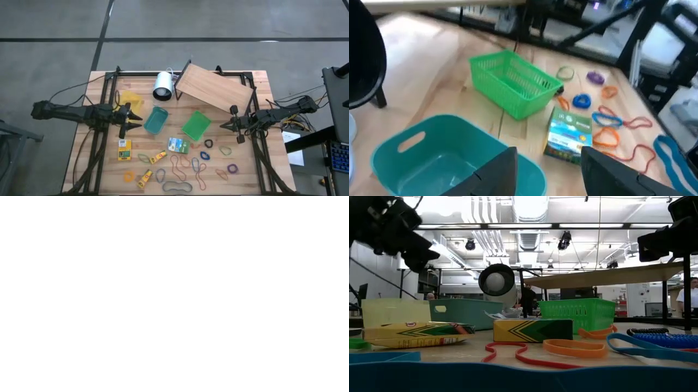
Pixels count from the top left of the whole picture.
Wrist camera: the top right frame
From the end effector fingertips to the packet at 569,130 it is 23.9 centimetres.
